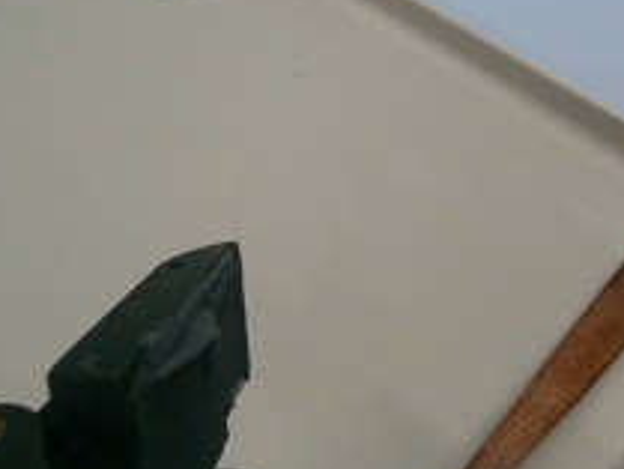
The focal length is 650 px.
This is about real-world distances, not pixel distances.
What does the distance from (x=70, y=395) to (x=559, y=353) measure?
13.7cm

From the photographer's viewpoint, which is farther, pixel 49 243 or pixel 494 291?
pixel 49 243

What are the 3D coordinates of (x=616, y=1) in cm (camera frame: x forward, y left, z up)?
(26.0, -12.9, 10.0)

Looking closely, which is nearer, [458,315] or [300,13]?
[458,315]

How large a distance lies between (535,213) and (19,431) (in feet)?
0.552

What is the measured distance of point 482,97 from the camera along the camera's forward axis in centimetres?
23.2

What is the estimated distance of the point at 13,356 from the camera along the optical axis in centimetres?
19.7

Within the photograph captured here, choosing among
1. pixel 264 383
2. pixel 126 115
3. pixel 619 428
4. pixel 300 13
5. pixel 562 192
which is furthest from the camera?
pixel 300 13

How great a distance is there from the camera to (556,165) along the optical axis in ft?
0.690

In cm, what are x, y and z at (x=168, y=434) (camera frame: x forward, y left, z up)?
(7.4, 1.5, -2.2)

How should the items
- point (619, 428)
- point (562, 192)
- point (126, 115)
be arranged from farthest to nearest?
point (126, 115), point (562, 192), point (619, 428)

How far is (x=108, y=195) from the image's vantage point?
0.227m

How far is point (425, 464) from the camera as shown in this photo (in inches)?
6.40

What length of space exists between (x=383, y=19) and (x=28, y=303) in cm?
16.3

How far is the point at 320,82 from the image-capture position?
0.246 meters

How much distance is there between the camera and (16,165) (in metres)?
0.239

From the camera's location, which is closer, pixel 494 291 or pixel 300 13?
pixel 494 291

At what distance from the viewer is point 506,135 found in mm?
220

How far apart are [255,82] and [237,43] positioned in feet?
0.077

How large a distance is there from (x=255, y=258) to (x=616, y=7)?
0.609 feet

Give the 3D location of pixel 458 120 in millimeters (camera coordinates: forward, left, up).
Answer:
(227, -52, 41)

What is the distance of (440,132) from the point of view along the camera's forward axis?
22.5 cm

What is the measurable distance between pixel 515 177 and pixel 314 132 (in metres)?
0.071
